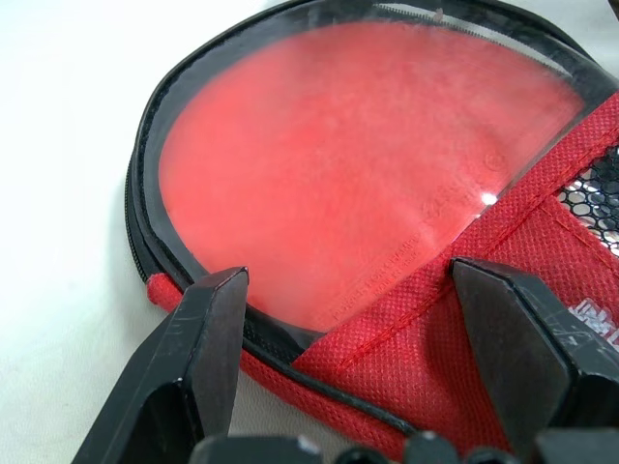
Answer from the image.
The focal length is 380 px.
Operator: Could you work out the distance between the spot at pixel [314, 62] and the table tennis paddle at pixel [359, 160] (centimeters)? Say it as you would aloud.
Robot: six centimetres
Operator: how far between the spot at pixel [224, 277] and the spot at pixel [332, 24]
Use centimeters. Say it as you would aloud.
Robot: fifteen centimetres
Operator: The spot at pixel [228, 220] from the spot at pixel [463, 190], distance (centimeters)? Say it as you would aloud.
Robot: eight centimetres
Operator: How far is the table tennis paddle at pixel [359, 160] beyond the spot at pixel [224, 277] as seen from the camera (centimeters)? Say it as you would aloud.
Robot: five centimetres
Operator: Any idea how far the spot at pixel [387, 156] is from the spot at pixel [41, 388] (centimeters)? Say it as you would aloud.
Robot: fourteen centimetres
Operator: Tell me which of the spot at pixel [463, 190] and the spot at pixel [332, 24] is more distant from the lens.
Robot: the spot at pixel [332, 24]
